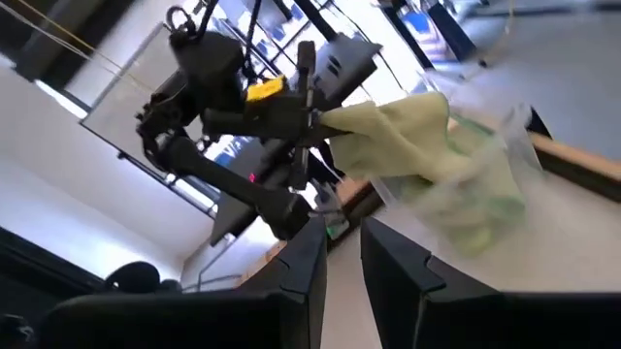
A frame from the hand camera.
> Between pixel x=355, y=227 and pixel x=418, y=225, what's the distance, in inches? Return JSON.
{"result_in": 6.0}
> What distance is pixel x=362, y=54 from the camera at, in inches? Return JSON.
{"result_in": 37.3}
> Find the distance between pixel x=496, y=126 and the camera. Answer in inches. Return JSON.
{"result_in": 15.1}
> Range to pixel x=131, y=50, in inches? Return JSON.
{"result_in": 115.1}
